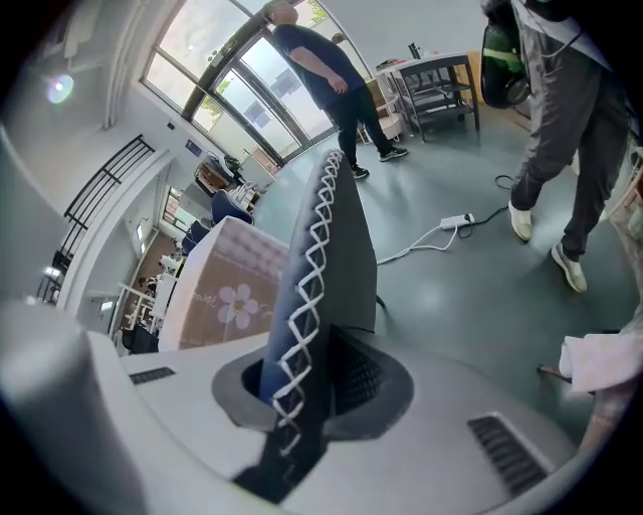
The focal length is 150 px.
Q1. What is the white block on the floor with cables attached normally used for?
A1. Supplying power to plugged-in devices

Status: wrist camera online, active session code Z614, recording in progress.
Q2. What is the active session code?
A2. Z614

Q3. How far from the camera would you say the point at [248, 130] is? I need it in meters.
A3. 2.6

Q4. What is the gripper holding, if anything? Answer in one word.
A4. Nothing

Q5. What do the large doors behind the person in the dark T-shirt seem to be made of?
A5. Glass with dark frames

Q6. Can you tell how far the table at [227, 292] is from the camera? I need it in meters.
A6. 0.5

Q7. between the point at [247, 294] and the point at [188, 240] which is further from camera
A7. point at [188, 240]

